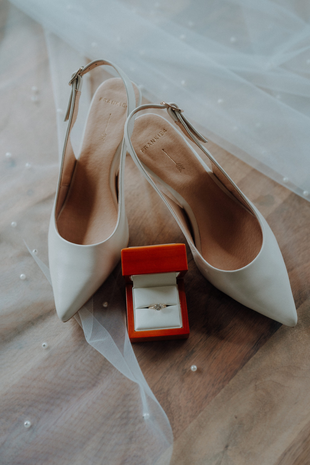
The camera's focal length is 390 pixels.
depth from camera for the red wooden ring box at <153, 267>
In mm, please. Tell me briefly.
Maybe 344 mm.
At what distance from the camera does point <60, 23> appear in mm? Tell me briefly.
Estimated at 506 mm.
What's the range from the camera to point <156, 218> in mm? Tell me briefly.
Looks like 428 mm.
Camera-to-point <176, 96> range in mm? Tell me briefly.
It's roughly 470 mm from the lens.
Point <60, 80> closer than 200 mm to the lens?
no
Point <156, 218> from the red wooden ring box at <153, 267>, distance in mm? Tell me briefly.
Roughly 96 mm in a straight line.
